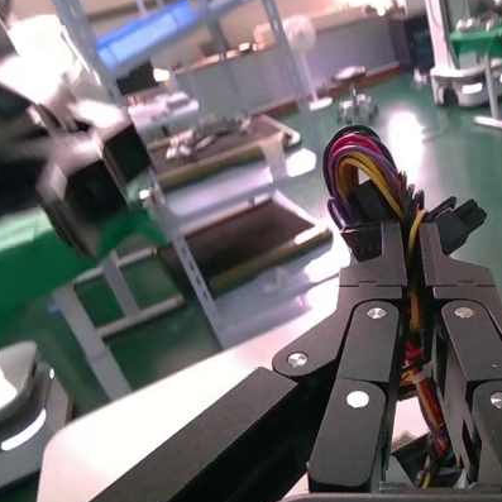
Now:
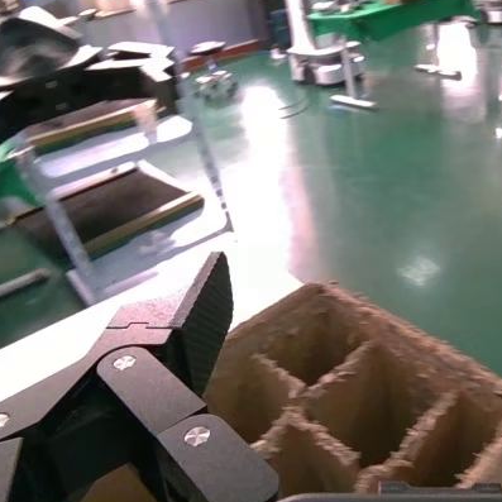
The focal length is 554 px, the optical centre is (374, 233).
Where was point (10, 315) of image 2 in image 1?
[151, 341]
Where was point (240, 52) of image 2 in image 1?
[383, 76]
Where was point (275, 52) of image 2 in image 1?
[416, 75]
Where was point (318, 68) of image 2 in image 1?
[459, 90]
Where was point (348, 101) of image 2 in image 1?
[491, 123]
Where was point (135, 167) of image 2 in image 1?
[270, 198]
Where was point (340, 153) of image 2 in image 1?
[480, 179]
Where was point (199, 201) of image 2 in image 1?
[326, 236]
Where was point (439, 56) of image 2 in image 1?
out of view
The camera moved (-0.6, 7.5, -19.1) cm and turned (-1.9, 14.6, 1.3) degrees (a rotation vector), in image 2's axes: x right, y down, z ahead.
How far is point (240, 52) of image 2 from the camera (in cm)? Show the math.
In image 1: (383, 76)
Lens distortion: small
Without the rotation = (383, 76) rotated by (1.9, -14.6, -1.3) degrees = (235, 52)
Shift in x = 235 - 240 = -5 px, too small to triangulate
Depth by eye ≈ 693.3 cm
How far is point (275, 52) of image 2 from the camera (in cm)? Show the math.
In image 1: (416, 75)
Lens distortion: small
Without the rotation = (416, 75) rotated by (1.9, -14.6, -1.3) degrees = (269, 53)
Shift in x = 269 - 275 = -6 px, too small to triangulate
Depth by eye ≈ 649.9 cm
